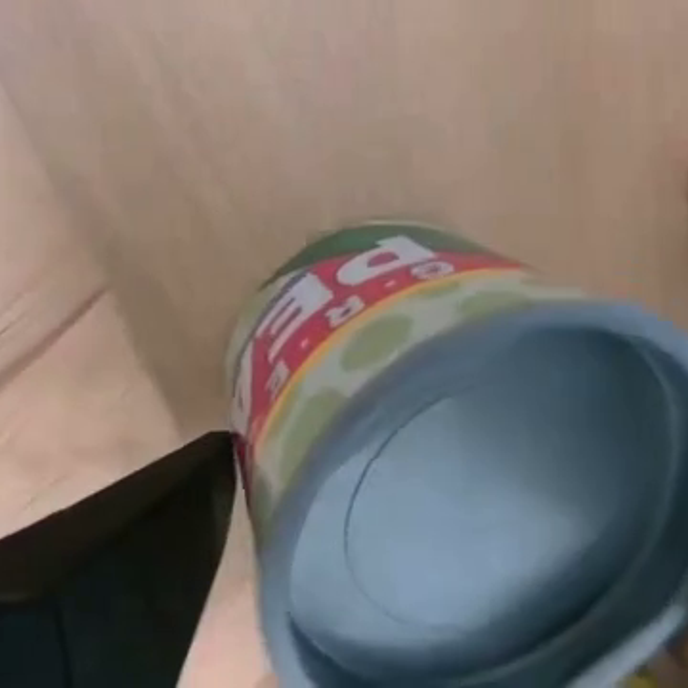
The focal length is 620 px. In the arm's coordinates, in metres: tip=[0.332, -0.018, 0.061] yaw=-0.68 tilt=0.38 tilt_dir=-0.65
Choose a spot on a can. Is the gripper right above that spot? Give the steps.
Can: pixel (494, 476)
Where the gripper would land: (452, 454)
Offset right in the picture ≈ -0.002 m
Offset up in the picture ≈ 0.005 m, ignoring height (the point only appears below the landing spot because of the viewpoint)
Picture right, in the arm's axes = (cos(yaw), sin(yaw)) = (cos(-0.68), sin(-0.68)) = (0.778, -0.629)
Picture up, in the arm's axes = (-sin(yaw), cos(yaw)) = (0.629, 0.778)
Move = offset right · picture right + offset up · picture up = -0.002 · (0.778, -0.629) + 0.005 · (0.629, 0.778) = (0.002, 0.005) m
Target = tip + move = (0.332, -0.018) + (0.002, 0.005) = (0.334, -0.013) m
Distance to move = √(0.002² + 0.005²) = 0.005 m
Lined up (within 0.02 m)? 0.005 < 0.02, so yes
